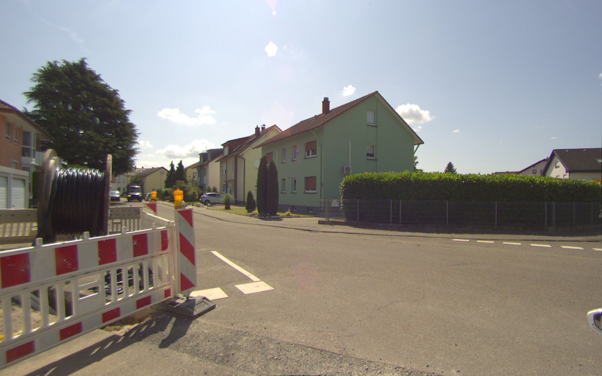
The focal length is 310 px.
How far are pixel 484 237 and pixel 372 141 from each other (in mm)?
15629

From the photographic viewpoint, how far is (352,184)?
15.3 metres

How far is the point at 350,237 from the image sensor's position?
1012 cm

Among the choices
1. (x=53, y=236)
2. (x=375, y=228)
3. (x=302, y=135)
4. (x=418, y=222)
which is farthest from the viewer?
(x=302, y=135)

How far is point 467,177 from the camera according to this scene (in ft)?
47.0

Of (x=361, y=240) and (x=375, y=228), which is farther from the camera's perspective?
(x=375, y=228)

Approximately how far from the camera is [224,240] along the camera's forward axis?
9.09m

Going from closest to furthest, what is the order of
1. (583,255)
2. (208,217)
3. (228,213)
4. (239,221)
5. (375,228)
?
(583,255)
(375,228)
(239,221)
(208,217)
(228,213)

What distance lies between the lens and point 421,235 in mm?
11267

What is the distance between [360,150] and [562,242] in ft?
54.1

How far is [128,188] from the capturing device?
166 ft

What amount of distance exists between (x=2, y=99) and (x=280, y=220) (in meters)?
21.6

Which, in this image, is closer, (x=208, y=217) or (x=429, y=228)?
(x=429, y=228)

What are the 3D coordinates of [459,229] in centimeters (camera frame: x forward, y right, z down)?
(1284, 649, 159)

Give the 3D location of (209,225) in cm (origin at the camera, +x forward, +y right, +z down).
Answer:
(1314, -397, 142)

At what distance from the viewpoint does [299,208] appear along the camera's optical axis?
2608 centimetres

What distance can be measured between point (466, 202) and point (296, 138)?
15.6m

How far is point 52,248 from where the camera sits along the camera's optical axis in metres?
8.06

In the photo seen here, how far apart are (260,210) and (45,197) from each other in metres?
12.8

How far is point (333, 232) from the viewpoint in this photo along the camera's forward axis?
11.7m

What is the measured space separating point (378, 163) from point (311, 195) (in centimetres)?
650

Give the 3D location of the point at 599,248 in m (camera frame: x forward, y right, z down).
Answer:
(8.45, 8.10, 1.55)
